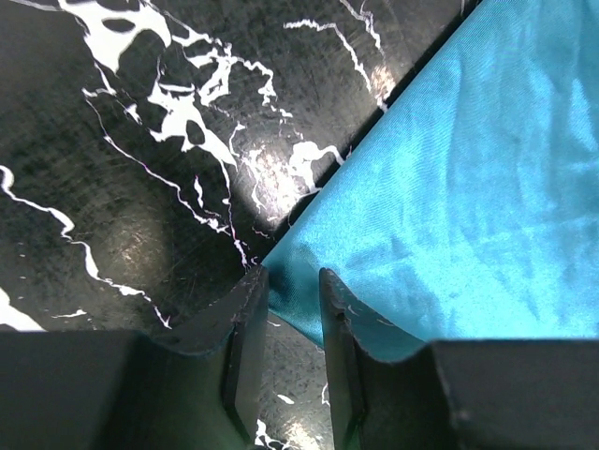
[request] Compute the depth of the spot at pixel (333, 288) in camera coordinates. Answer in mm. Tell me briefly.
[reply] The spot at pixel (333, 288) sits 120 millimeters from the camera.
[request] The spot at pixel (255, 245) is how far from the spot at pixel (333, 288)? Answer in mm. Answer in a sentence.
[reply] Between the spot at pixel (333, 288) and the spot at pixel (255, 245), the distance is 50 millimeters.
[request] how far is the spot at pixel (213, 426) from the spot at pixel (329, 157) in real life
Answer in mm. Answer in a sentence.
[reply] Measured in 3D, the distance from the spot at pixel (329, 157) to the spot at pixel (213, 426) is 117 millimeters.
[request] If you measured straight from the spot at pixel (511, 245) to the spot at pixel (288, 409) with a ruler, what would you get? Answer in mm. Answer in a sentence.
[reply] Taking depth into account, the spot at pixel (511, 245) and the spot at pixel (288, 409) are 147 millimeters apart.
